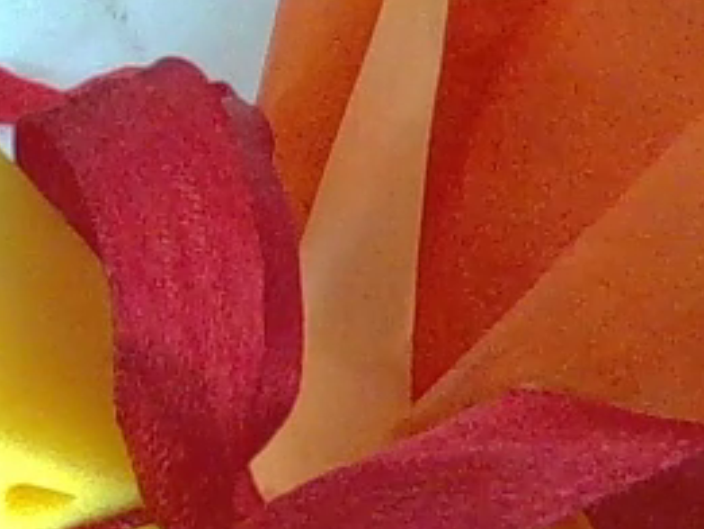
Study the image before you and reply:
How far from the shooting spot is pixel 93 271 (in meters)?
0.093

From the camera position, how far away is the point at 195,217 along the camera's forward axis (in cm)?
9.0

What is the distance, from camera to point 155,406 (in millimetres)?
84

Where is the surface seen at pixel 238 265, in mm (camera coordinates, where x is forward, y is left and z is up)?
(91, 10, 0)

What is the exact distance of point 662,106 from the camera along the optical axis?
0.473 feet

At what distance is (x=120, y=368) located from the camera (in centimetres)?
8.5

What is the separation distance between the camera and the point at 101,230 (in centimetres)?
8.8

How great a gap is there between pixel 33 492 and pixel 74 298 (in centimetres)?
1.6

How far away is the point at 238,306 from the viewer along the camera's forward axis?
3.54 inches

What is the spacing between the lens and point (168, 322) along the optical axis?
87 mm

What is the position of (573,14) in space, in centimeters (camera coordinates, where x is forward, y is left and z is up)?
(15.0, -3.0, 3.5)

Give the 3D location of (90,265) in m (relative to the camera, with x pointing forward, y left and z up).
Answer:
(0.093, 0.023, 0.000)

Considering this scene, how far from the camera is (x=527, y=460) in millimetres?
91
